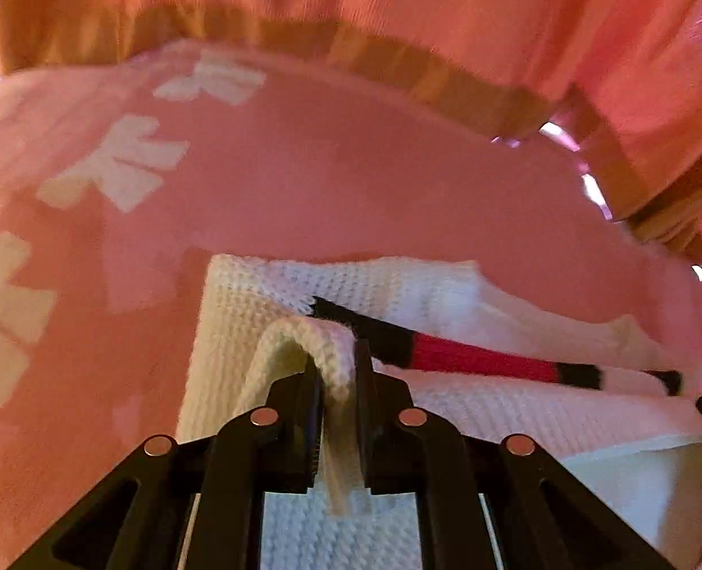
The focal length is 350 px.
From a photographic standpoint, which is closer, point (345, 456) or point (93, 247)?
point (345, 456)

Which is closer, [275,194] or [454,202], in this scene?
[275,194]

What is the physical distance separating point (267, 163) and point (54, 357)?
0.650 ft

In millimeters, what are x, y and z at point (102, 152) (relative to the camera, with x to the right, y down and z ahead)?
(-192, -100, 207)

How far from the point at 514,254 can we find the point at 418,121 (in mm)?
170

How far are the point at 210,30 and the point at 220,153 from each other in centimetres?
15.6

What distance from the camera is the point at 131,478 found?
0.185 ft

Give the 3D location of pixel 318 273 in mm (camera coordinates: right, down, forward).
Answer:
(-17, -6, 183)

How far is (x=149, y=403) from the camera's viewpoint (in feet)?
0.47

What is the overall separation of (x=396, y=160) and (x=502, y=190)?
0.387ft

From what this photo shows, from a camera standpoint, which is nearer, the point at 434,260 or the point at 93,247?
the point at 93,247

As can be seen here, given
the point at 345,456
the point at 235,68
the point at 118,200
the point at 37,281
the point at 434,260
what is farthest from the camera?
the point at 235,68

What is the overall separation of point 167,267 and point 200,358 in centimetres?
7.5

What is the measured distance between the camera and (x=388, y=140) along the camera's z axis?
305 mm

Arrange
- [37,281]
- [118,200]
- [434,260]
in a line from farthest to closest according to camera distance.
[434,260] → [118,200] → [37,281]

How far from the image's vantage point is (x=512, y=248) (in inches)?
11.21

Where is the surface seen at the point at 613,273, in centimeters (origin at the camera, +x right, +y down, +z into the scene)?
(30.8, -0.9, 32.7)

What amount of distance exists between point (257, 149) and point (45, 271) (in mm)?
180

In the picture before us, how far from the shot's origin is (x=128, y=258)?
0.18 meters

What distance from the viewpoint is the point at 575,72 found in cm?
27.5

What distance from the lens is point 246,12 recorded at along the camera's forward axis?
0.24 meters

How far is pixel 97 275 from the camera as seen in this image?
165 mm

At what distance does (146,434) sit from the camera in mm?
136
